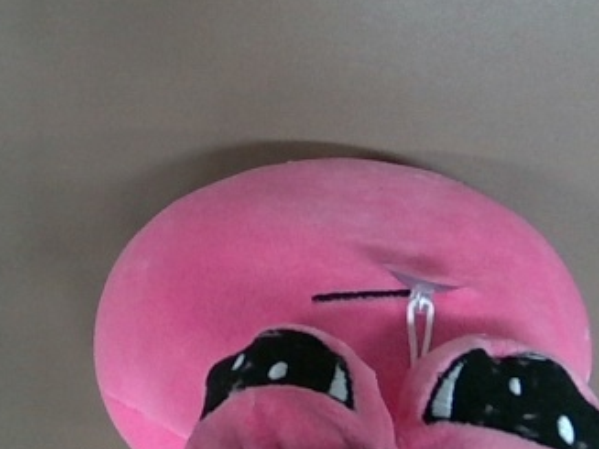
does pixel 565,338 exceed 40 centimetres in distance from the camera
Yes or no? No.
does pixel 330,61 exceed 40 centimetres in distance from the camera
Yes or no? No.
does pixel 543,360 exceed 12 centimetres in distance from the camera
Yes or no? Yes.
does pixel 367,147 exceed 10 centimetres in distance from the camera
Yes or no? Yes.
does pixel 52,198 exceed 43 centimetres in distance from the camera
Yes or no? No.
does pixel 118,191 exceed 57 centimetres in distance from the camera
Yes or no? No.
